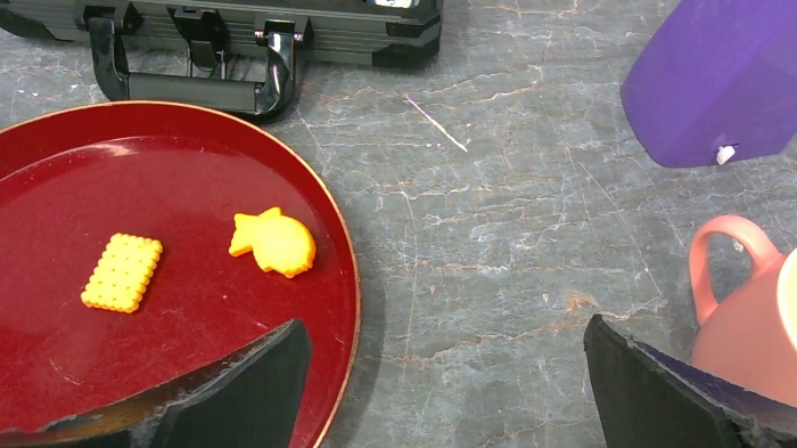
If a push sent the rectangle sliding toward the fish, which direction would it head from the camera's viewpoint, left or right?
Right
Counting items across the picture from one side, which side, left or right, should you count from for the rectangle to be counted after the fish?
Right
